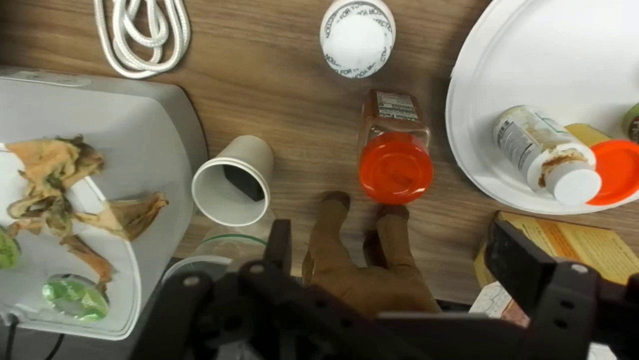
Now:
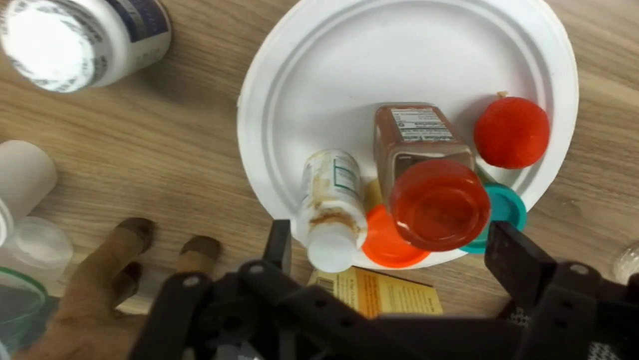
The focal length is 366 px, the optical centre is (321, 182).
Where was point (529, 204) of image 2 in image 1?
out of view
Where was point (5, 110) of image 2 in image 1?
[239, 111]
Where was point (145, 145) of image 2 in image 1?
[350, 126]
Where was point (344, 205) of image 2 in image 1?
[576, 146]
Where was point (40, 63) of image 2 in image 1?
[350, 57]
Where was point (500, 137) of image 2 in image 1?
out of view
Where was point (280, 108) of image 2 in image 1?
[482, 75]
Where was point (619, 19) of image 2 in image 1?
out of view
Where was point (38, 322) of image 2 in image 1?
hidden
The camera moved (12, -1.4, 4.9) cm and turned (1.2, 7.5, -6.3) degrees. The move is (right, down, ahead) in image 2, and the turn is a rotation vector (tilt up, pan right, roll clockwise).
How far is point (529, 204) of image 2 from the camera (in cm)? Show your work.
In image 1: out of view, so can't triangulate
Depth ≈ 26.3 cm
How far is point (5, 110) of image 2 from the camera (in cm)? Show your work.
In image 1: (239, 111)
Lens distortion: small
Without the rotation = (239, 111) rotated by (-1.2, -7.5, 6.3) degrees = (196, 105)
Shift in x = 196 − 5 = 191 px
Pixels from centre = 196 − 321 = -125 px
Depth = (focal length × move right − pixels from centre × move ahead) / shift = (366 × 12 − (-125) × 4.9) / 191 = (4392 − (-612.5)) / 191 = 5004.5 / 191 = 26.2 cm
